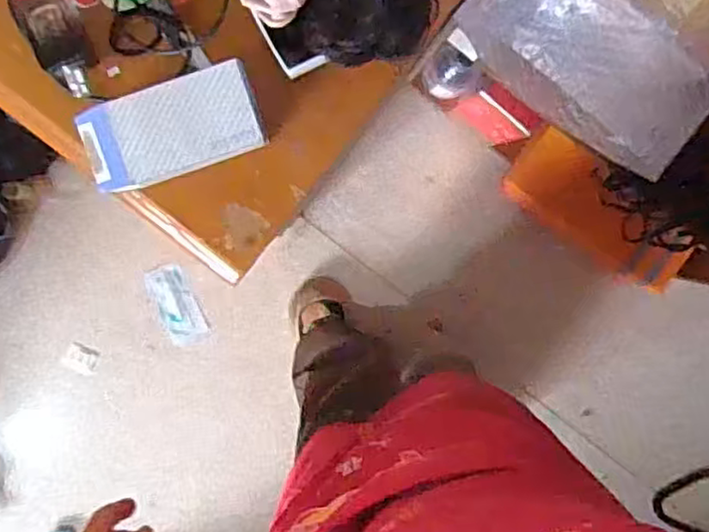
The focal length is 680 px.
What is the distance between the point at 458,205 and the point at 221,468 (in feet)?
2.030

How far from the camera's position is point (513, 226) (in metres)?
1.177

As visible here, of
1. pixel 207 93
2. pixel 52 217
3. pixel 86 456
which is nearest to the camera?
pixel 207 93

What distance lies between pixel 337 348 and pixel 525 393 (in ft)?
1.129

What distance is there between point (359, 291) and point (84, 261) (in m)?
0.468

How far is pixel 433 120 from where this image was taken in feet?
3.783

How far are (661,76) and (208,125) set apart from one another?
32.8 cm

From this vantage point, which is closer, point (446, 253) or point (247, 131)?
point (247, 131)

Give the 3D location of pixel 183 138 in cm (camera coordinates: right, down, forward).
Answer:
(-12.0, -9.0, 46.9)

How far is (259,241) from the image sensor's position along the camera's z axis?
51.2 centimetres

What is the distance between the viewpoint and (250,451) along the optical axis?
1.216 meters

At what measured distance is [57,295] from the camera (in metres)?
1.142

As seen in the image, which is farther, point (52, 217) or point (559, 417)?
point (559, 417)

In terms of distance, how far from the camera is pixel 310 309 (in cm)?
115.7

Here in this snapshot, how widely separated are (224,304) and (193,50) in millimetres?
733

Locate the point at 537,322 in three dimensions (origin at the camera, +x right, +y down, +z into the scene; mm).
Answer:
(317, 96, 1211)

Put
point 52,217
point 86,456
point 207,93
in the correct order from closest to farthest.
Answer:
point 207,93 < point 52,217 < point 86,456

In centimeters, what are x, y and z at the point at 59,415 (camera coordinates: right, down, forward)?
(-51.4, 25.8, 119.7)

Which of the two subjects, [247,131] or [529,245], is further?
[529,245]

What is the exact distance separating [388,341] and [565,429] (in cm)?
34.4

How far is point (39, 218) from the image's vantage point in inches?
43.11

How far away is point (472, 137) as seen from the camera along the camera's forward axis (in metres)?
1.150

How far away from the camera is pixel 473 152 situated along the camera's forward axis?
1157mm
